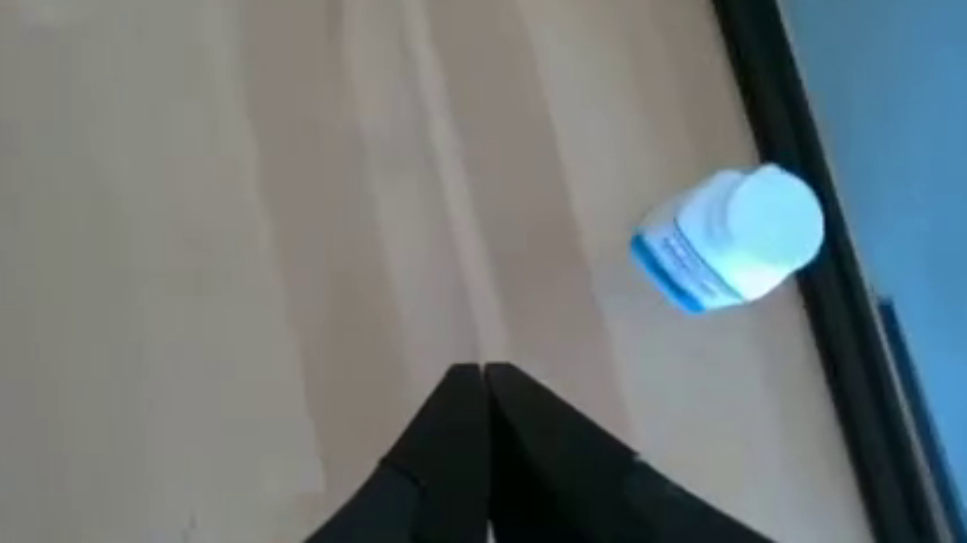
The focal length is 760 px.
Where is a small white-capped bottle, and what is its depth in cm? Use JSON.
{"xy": [725, 241], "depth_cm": 28.2}
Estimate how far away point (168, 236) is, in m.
0.34
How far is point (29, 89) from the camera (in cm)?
34.1
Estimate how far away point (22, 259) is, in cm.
32.8
